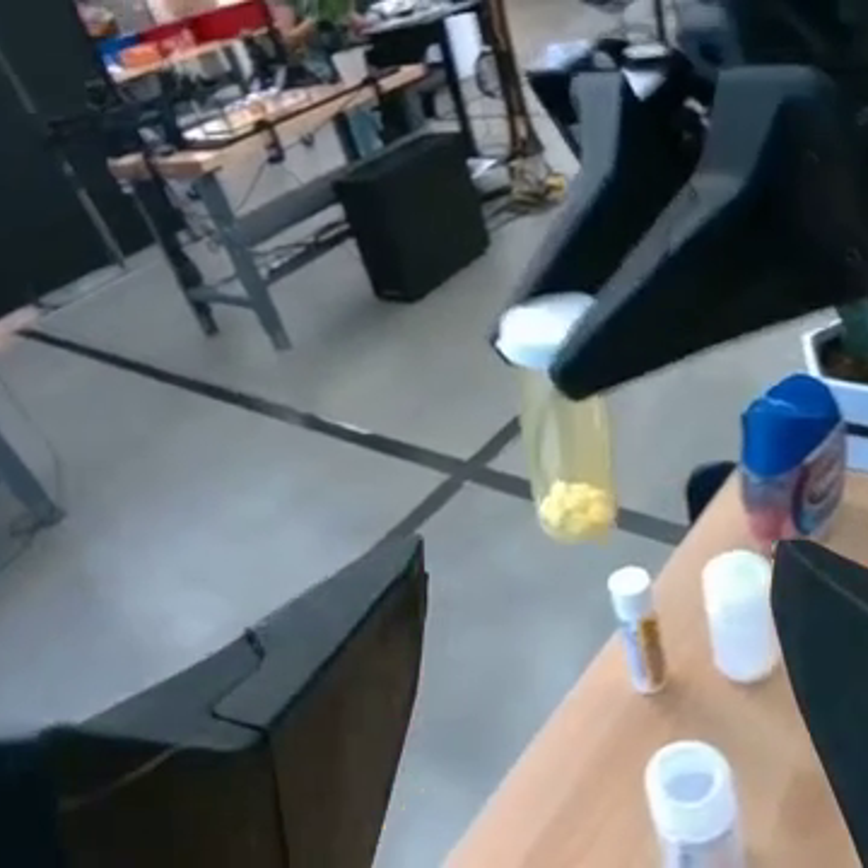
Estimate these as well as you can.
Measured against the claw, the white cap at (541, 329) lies left.
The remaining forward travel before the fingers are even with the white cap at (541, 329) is 96 millimetres.
